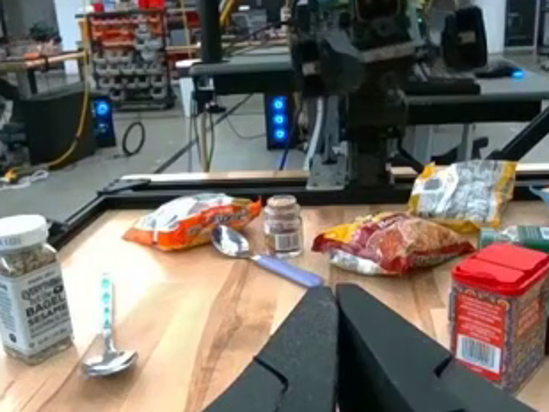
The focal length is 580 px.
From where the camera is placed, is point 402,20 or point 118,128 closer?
point 402,20

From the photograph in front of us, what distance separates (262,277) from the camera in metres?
0.569

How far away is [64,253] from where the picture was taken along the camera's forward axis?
26.22 inches

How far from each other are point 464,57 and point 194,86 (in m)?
0.836

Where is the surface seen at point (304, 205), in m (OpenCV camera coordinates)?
(0.040, -0.001, 0.767)

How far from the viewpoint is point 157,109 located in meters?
5.281

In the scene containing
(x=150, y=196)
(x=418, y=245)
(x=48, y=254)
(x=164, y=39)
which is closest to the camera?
(x=48, y=254)

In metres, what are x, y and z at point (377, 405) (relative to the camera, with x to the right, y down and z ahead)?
(0.013, 0.026, 0.074)

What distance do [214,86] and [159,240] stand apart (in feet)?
2.309

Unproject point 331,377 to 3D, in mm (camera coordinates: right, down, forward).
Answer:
(7, 21, 70)

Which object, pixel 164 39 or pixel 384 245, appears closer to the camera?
pixel 384 245

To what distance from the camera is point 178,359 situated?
1.445ft

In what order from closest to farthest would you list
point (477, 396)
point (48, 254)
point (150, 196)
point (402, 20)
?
point (477, 396) < point (48, 254) < point (402, 20) < point (150, 196)

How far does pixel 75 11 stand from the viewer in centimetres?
503.9

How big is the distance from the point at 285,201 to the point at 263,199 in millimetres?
171

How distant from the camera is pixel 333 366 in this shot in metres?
0.074

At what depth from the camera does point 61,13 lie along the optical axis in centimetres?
503.5

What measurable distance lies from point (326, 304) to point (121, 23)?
5.205m

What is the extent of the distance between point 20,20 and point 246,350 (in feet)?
17.728

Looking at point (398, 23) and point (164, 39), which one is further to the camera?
point (164, 39)

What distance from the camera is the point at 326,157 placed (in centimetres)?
84.0

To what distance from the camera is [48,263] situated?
445mm

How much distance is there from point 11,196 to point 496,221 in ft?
12.430
